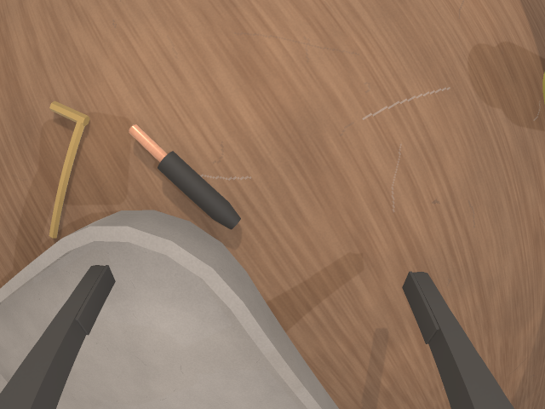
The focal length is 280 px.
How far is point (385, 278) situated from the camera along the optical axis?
4.39 inches

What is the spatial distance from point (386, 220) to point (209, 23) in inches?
4.03

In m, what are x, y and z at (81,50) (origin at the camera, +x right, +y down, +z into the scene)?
(-0.080, -0.064, 0.087)

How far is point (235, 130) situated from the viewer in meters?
0.097

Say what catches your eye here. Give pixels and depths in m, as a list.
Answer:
- hex key (68, 161): 0.092 m
- plug (189, 181): 0.092 m

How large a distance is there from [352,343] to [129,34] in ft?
0.539

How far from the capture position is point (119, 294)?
0.343ft

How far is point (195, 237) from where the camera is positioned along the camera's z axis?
0.307 ft

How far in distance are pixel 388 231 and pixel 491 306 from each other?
93 millimetres

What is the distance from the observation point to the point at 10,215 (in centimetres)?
9.8

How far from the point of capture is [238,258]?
4.20 inches

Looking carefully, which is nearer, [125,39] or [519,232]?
[125,39]

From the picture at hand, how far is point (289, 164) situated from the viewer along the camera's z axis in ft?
0.330

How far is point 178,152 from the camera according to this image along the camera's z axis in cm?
9.8

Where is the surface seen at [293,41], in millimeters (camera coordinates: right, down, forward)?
(8, -60, 91)

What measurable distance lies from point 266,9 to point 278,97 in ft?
0.117
